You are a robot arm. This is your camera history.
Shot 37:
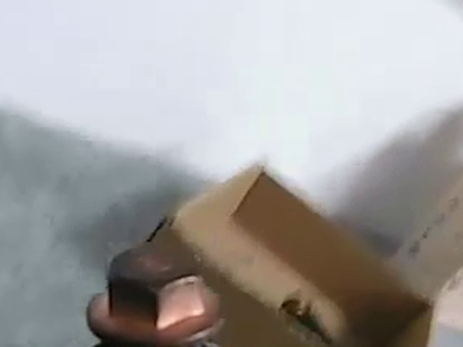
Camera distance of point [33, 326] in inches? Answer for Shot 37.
11.7 in
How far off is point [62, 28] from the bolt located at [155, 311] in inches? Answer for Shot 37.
13.9 in
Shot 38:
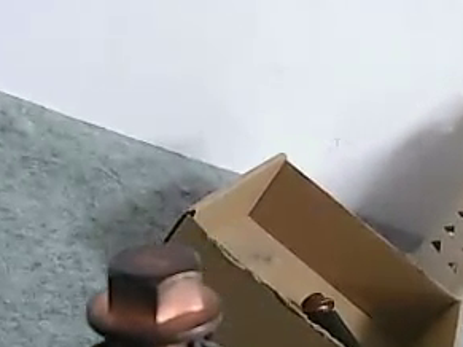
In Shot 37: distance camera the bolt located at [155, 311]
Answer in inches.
4.0 in
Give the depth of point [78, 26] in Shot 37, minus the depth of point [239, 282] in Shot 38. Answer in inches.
4.1 in
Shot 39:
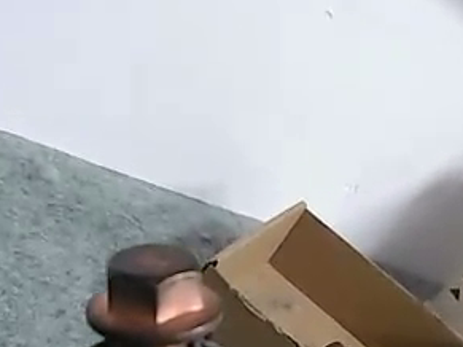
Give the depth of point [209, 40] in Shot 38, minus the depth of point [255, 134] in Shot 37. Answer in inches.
-2.9 in
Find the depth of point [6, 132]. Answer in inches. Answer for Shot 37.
16.5 in
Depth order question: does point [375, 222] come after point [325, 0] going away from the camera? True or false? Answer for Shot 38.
true
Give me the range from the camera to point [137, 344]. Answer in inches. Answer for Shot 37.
4.1 in
